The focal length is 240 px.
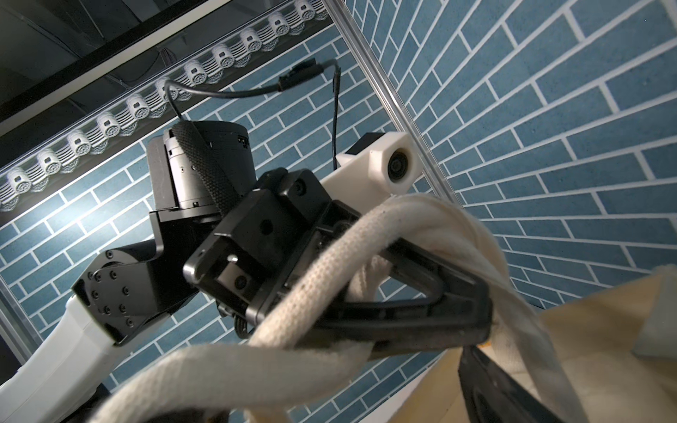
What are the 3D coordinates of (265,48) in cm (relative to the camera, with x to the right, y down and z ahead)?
(-20.2, -42.0, 61.6)

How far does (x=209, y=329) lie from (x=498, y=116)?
744 millimetres

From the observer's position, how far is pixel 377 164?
0.145 metres

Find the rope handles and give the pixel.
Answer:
[321,270]

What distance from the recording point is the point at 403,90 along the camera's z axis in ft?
1.915

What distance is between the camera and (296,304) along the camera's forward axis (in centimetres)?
7.5

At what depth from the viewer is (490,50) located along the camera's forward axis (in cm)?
34.7

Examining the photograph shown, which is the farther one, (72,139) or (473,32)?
(72,139)

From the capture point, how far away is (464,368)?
0.087m

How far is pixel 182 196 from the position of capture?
0.155 meters

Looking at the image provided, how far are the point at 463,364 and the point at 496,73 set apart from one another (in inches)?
16.34

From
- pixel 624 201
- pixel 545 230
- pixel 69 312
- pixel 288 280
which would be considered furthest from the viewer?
pixel 545 230

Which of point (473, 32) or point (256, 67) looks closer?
point (473, 32)

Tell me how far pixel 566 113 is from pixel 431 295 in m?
0.375

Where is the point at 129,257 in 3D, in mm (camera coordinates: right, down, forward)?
(-137, 21, 152)

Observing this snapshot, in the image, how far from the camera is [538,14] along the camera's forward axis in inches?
10.87

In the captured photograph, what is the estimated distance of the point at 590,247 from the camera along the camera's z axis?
0.374 meters

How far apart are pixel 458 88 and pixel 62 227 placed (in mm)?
918
